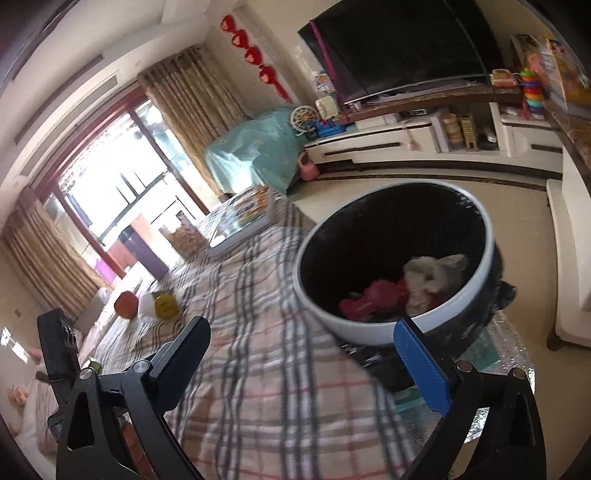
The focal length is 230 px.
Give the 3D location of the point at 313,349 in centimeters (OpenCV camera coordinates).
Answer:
(1.1, 8.1, 18.0)

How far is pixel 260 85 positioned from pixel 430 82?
6.105 ft

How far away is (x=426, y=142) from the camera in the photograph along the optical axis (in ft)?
3.343

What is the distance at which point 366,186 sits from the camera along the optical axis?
1406mm

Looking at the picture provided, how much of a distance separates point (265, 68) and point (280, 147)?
0.876 metres

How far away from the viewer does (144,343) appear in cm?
35.9

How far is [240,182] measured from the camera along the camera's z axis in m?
2.074

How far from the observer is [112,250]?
288.0 cm

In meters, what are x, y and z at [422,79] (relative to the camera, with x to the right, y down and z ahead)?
(0.700, -0.996, 0.868)

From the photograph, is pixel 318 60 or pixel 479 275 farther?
pixel 318 60

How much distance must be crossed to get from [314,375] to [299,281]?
90 millimetres

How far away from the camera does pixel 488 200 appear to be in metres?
0.750

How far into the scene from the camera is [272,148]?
1770 mm

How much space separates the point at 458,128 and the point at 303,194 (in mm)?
1306

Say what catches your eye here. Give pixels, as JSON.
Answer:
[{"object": "window", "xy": [122, 192]}]

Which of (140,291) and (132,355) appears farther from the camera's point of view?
(140,291)

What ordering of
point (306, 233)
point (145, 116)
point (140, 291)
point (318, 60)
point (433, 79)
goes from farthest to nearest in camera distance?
point (145, 116), point (318, 60), point (433, 79), point (140, 291), point (306, 233)

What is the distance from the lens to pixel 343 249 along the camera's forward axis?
0.288 meters
